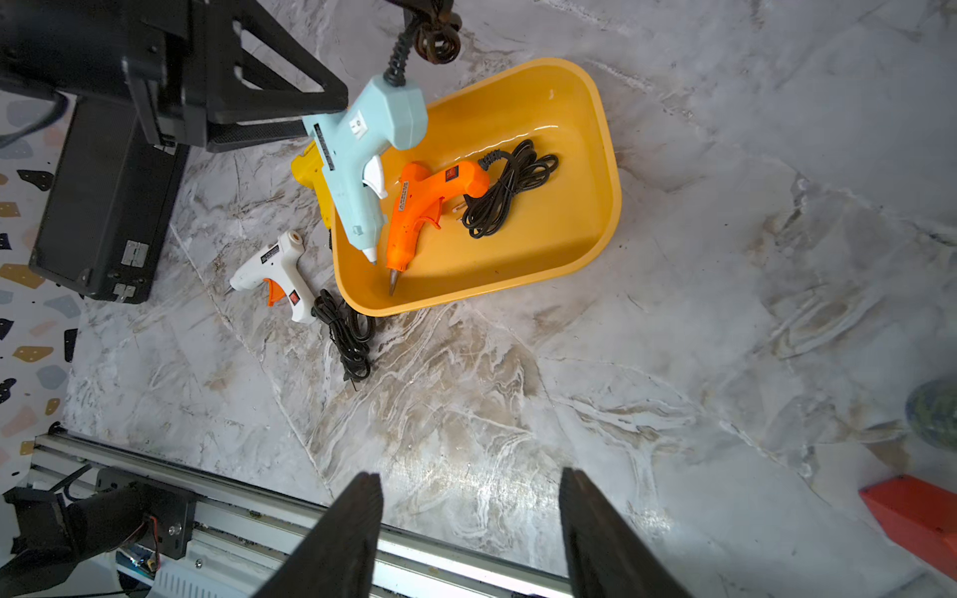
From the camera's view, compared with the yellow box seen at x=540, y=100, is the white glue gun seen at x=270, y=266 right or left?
Left.
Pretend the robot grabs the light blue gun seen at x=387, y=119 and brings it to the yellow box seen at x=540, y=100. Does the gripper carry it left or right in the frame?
Right.
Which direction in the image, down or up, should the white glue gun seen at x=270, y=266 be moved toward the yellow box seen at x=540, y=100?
Up.
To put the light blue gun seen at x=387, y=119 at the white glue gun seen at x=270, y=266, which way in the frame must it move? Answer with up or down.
Down.
